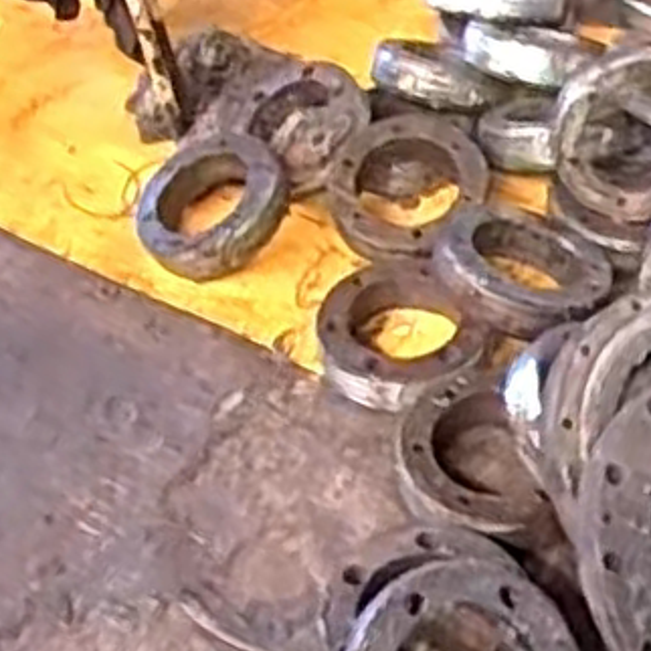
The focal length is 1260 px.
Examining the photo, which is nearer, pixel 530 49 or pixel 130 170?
pixel 530 49

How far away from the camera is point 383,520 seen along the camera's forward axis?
1.04 meters

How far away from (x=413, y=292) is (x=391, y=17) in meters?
0.51

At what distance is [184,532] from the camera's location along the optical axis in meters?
1.06

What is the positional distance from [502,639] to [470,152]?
50.5 cm

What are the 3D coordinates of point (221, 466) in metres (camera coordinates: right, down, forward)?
(-0.091, 0.122, 1.102)

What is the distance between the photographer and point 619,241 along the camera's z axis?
1154mm

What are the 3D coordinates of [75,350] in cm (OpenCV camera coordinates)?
(-24.1, 2.4, 121.0)

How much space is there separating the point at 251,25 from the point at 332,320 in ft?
1.70

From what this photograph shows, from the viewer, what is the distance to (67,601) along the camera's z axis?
1.02 meters

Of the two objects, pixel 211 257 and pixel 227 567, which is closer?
pixel 227 567

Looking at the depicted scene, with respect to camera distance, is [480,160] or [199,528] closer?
[199,528]

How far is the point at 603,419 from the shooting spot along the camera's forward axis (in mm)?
922

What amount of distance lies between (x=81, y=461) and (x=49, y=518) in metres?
0.06

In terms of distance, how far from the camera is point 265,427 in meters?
1.12

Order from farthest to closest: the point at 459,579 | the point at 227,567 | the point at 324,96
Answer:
the point at 324,96 > the point at 227,567 > the point at 459,579

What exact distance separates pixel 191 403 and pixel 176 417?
0.02 metres

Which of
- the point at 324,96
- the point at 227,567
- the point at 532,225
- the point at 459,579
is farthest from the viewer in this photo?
the point at 324,96

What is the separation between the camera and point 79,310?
125.1 cm

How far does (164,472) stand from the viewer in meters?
1.11

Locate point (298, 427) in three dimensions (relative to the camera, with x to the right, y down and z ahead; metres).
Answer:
(-0.024, 0.090, 1.112)

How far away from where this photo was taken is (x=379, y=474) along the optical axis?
1.07 m

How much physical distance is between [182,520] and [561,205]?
1.480ft
